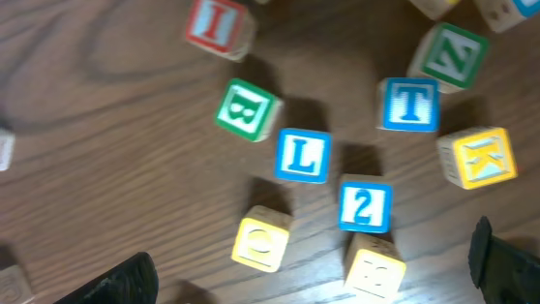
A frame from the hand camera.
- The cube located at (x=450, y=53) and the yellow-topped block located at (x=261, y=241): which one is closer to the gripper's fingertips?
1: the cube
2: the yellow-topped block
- 2
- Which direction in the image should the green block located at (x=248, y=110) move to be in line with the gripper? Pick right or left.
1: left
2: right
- 2
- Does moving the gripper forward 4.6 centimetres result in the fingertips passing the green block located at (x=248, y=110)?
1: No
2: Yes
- 1
